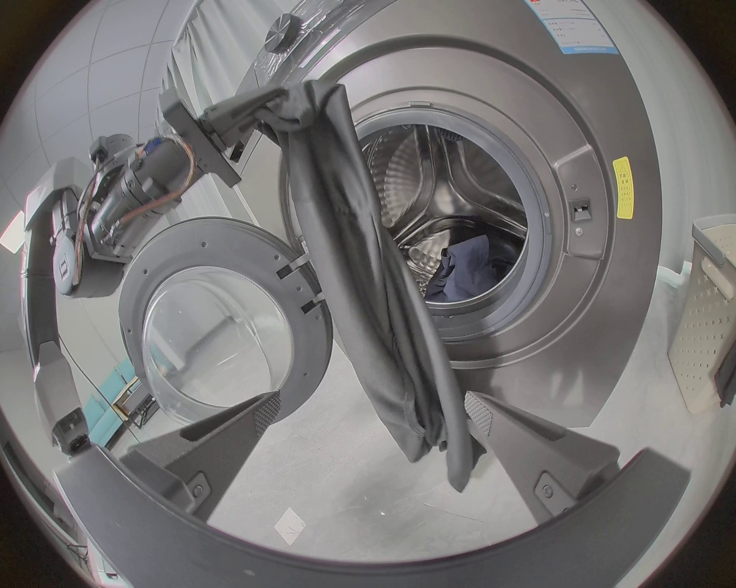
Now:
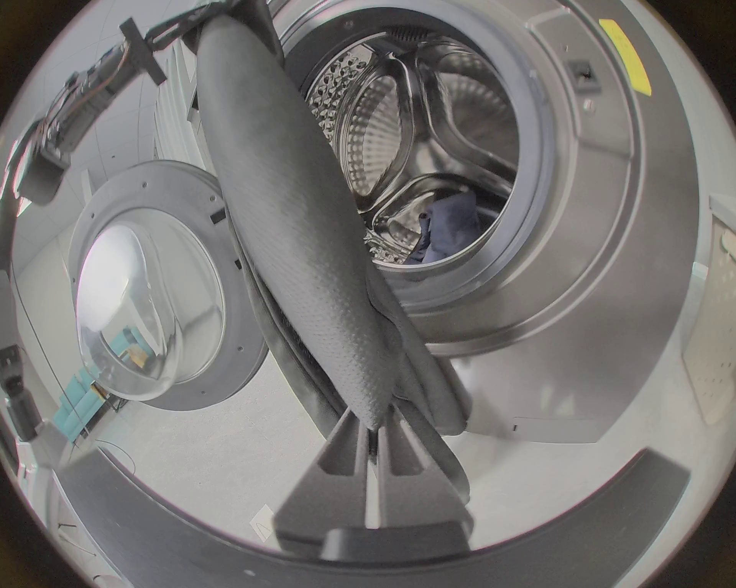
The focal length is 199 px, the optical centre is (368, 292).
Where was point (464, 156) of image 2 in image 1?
[477, 200]
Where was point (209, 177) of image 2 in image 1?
[268, 235]
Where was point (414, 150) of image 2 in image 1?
[434, 194]
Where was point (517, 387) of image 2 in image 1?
[520, 388]
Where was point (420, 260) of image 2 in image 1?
[441, 287]
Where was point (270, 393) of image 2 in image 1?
[308, 403]
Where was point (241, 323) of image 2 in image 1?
[307, 355]
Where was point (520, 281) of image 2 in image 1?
[520, 327]
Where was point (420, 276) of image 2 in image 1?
[450, 313]
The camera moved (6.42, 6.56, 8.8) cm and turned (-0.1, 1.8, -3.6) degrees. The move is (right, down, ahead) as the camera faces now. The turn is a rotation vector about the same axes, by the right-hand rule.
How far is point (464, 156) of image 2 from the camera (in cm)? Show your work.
Match in image 1: (477, 200)
Lens distortion: too large to triangulate
Depth by eye ≈ 31.5 cm
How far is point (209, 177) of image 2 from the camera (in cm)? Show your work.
Match in image 1: (268, 235)
Lens distortion: too large to triangulate
Depth by eye ≈ 22.7 cm
